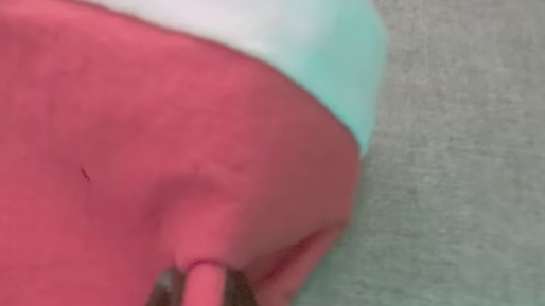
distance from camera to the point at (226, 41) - 9.3 cm.
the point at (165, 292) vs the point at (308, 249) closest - The point at (165, 292).
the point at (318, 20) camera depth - 9.8 cm.
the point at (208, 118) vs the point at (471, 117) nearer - The point at (208, 118).
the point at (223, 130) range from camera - 8.9 cm.
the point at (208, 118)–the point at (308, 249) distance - 3.4 cm.
